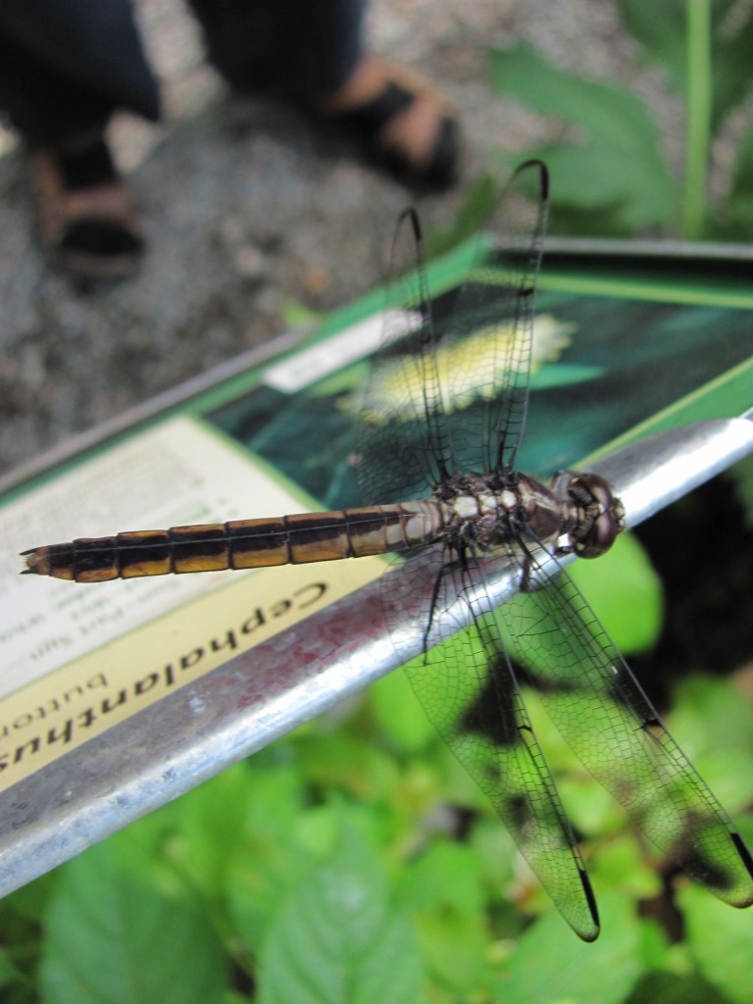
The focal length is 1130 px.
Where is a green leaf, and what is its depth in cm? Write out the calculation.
Location: (601, 142)
Endpoints: (509, 50), (668, 221)
Span in the image = √((668 - 509)² + (221 - 50)²) = 233 px
Real span ≈ 8.0 cm
Distance from the camera = focal length × real span / span in the image = 1130 × 8.0 / 233 = 38.8 cm
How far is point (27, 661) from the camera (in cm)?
22.8
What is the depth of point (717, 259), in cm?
26.3
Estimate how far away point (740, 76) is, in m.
0.398
